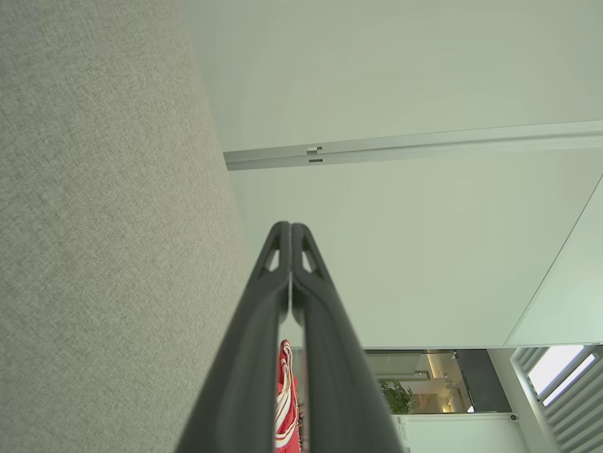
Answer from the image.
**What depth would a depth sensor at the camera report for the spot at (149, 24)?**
22.4 centimetres

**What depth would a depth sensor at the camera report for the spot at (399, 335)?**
133.4 centimetres

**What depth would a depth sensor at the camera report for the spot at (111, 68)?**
18.1 centimetres

